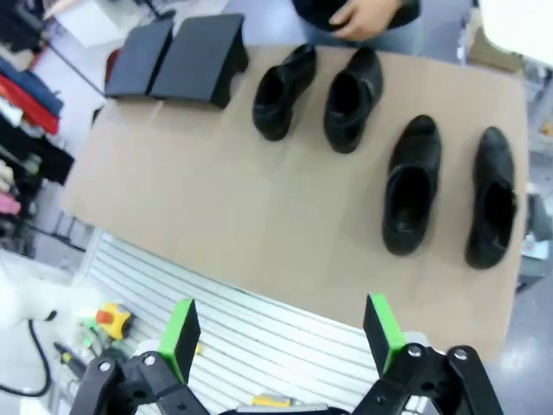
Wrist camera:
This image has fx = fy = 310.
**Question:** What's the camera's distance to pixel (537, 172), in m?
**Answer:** 1.24

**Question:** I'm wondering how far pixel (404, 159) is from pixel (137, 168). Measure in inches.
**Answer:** 25

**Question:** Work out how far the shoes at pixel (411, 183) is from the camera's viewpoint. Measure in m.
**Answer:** 0.48

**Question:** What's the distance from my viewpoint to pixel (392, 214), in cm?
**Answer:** 47

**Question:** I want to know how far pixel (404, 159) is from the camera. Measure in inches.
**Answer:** 19

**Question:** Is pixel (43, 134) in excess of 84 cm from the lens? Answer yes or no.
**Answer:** Yes.

